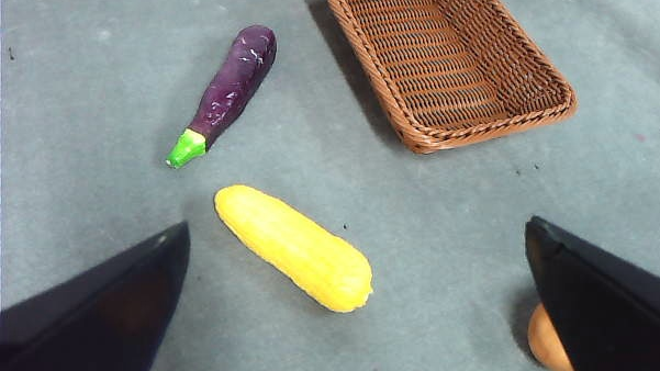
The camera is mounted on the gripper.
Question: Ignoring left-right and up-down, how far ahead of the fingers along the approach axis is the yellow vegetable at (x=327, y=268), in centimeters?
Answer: 17.3 centimeters

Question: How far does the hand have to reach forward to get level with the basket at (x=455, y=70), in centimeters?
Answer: 43.1 centimeters

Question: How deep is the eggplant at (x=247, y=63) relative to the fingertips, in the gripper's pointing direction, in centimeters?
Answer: 32.8 centimeters

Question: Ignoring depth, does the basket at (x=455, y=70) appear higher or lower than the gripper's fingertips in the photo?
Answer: Higher

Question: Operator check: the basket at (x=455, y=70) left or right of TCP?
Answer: Right

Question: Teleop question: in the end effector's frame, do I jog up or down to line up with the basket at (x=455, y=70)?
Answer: Down

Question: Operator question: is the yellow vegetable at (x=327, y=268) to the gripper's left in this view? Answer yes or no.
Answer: Yes

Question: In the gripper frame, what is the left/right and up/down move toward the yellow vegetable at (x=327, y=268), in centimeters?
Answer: Left by 2.2 centimeters; down by 13.4 centimeters

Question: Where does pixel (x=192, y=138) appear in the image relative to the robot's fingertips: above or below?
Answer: Above

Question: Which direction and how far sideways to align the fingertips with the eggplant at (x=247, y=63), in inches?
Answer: Left by 4.0 inches

